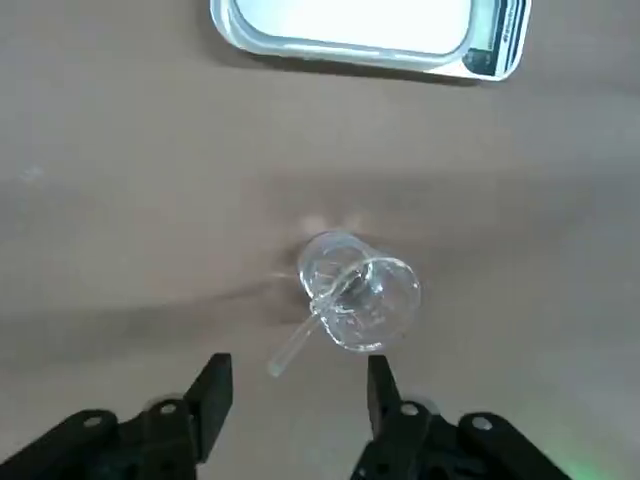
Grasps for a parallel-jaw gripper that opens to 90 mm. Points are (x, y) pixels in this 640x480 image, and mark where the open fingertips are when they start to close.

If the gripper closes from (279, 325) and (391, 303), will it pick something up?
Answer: No

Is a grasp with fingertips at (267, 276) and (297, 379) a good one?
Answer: No

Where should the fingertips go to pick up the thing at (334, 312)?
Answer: [[299, 315], [408, 246]]

